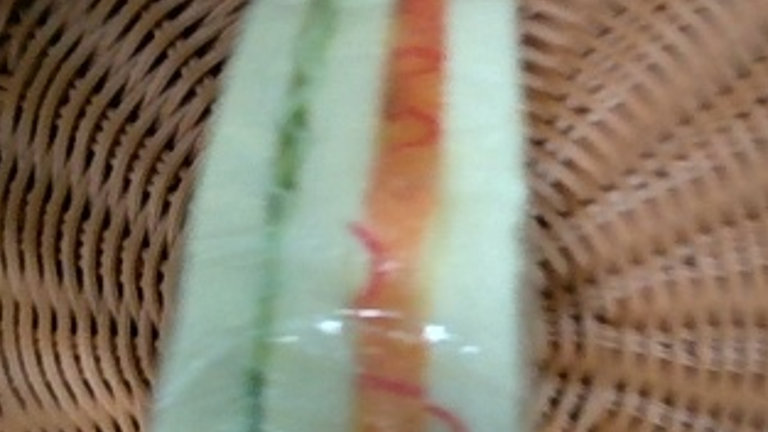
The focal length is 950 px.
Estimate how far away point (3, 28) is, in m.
0.20
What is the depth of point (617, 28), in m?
0.20
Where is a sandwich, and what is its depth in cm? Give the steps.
Pixel: (352, 376)
Endpoints: (162, 352), (527, 367)
Apparent span = sqrt((527 - 162)^2 + (367 - 352)^2) = 365 px
Real span: about 5.1 cm
Distance = focal length * real span / apparent span = 950 * 5.1 / 365 = 13.3 cm
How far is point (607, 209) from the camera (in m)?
0.20
